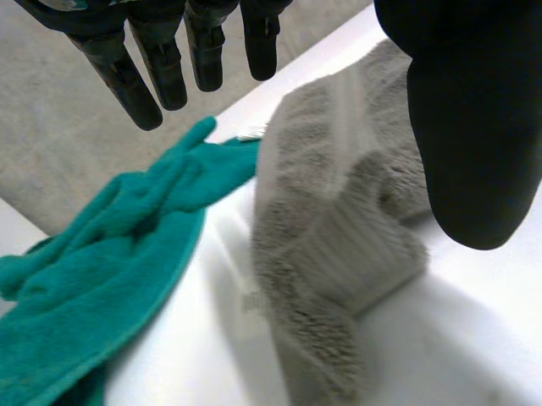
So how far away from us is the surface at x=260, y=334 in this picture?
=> 18.2 centimetres
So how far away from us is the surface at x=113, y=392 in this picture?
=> 19.3 centimetres
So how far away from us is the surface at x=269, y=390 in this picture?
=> 15.6 centimetres
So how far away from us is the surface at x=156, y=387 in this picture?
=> 18.5 centimetres
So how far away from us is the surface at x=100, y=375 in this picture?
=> 20.3 centimetres
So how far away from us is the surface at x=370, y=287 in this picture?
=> 14.4 centimetres
